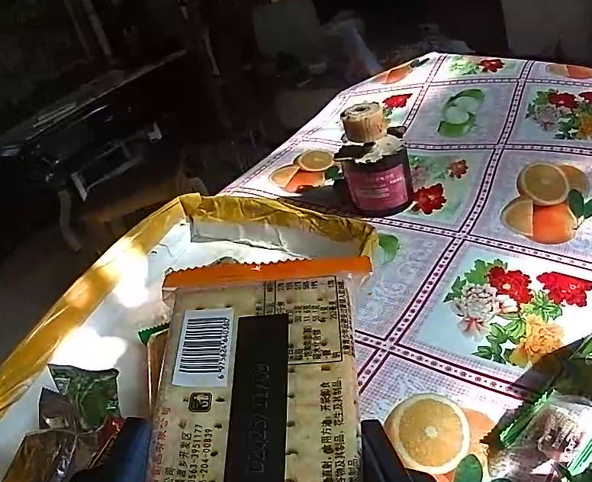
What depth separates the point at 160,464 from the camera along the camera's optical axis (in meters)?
0.10

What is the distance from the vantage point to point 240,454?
10.3 cm

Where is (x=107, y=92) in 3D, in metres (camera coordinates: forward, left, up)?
(1.634, 0.699, 0.590)

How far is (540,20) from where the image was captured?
1.88 meters

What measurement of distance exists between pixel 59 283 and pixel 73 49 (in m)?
1.88

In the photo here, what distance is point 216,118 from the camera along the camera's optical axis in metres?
1.55

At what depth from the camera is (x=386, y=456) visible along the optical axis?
96mm

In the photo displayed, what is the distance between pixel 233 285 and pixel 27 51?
10.982 feet

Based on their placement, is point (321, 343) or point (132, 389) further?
point (132, 389)

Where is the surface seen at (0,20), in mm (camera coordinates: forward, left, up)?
(2436, 1897, 1568)

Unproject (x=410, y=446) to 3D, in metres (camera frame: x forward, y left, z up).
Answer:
(0.216, -0.060, -0.102)

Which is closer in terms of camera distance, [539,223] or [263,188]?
[539,223]

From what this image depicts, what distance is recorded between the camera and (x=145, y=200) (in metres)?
1.48

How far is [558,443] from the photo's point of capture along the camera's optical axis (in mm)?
168

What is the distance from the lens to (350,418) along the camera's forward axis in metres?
0.11

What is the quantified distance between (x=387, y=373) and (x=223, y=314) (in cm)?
15.5

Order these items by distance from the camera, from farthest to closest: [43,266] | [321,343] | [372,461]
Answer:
[43,266]
[321,343]
[372,461]

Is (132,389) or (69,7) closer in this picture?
(132,389)

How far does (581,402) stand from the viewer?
178 millimetres

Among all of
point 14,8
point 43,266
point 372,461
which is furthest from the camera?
point 14,8

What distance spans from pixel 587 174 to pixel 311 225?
0.783ft

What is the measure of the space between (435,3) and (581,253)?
90.44 inches

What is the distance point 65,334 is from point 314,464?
0.28 meters
